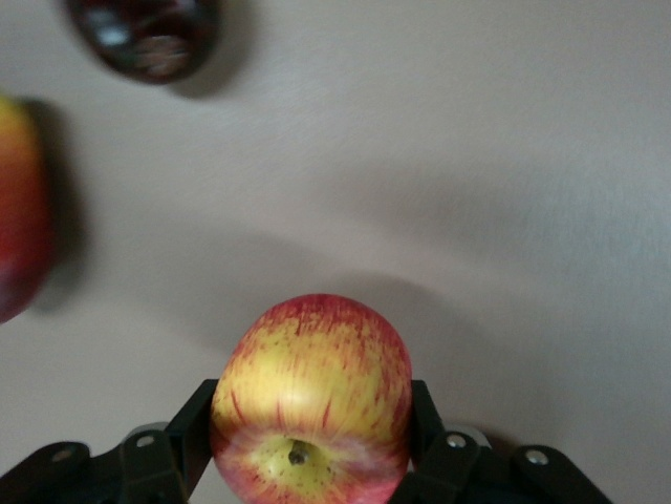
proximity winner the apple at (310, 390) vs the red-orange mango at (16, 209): The apple
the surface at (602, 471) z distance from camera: 233 mm
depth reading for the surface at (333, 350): 126 mm
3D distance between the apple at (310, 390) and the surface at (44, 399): 243 mm
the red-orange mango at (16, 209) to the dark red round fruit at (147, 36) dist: 107 mm
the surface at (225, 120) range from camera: 207 mm
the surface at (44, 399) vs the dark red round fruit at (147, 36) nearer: The dark red round fruit at (147, 36)
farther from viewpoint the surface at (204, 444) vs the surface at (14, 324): The surface at (14, 324)
